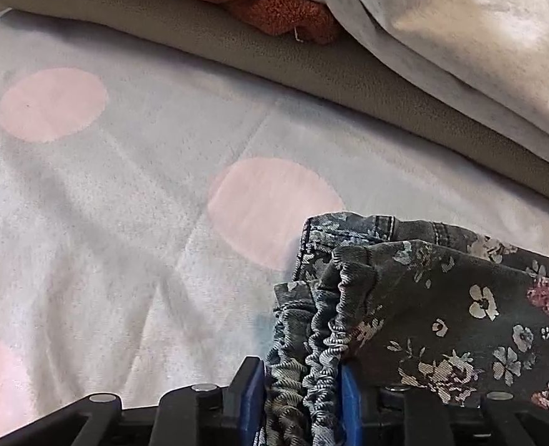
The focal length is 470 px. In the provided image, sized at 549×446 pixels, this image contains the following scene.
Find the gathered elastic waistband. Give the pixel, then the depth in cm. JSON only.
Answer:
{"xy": [321, 340], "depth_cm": 14.6}

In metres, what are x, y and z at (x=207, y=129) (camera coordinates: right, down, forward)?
(-0.038, -0.053, 0.260)

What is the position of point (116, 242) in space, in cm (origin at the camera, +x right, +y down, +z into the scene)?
(-6.8, 0.8, 19.5)

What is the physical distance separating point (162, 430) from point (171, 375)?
3.30 inches

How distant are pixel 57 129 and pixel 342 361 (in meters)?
0.193

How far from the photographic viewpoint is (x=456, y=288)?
173mm

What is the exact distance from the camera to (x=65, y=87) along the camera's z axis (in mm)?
260

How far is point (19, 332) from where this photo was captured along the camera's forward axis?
6.14 inches

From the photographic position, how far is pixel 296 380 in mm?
138

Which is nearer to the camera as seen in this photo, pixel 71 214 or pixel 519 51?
pixel 71 214

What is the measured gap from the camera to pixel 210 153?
247 millimetres

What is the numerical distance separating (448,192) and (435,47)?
90mm

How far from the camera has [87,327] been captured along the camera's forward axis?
16.6 centimetres

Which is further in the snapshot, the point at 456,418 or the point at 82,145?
the point at 82,145

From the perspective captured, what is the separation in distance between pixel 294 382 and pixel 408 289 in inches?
2.21

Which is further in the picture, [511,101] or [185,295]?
[511,101]

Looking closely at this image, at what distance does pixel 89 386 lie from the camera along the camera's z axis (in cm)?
15.1

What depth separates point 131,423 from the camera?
0.291ft
